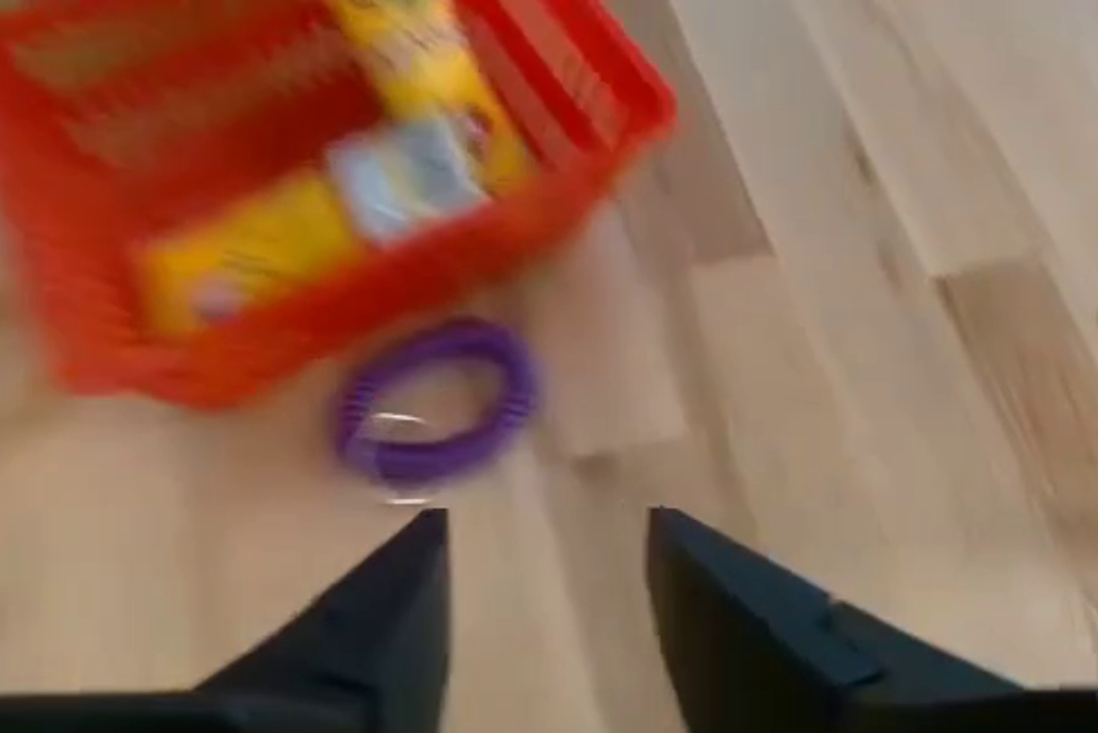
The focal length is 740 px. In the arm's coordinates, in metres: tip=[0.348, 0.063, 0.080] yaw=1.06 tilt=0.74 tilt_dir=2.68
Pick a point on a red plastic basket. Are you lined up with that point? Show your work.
Red plastic basket: pixel (71, 271)
Going straight down, the gripper lands at: (550, 605)
Gap right in the image ≈ -0.113 m
Gap up in the image ≈ 0.071 m
Image right, in the arm's axes = (cos(yaw), sin(yaw)) = (cos(1.06), sin(1.06)) = (0.489, 0.872)
Image up, in the arm's axes = (-sin(yaw), cos(yaw)) = (-0.872, 0.489)
Move = gap right × image right + gap up × image up = -0.113 × (0.489, 0.872) + 0.071 × (-0.872, 0.489) = (-0.117, -0.064) m
New position = tip + move = (0.348, 0.063) + (-0.117, -0.064) = (0.231, -0.001) m
Distance to move = √((-0.117)² + (-0.064)²) = 0.133 m
Lined up (within 0.02 m)? 0.133 ≥ 0.02, so no
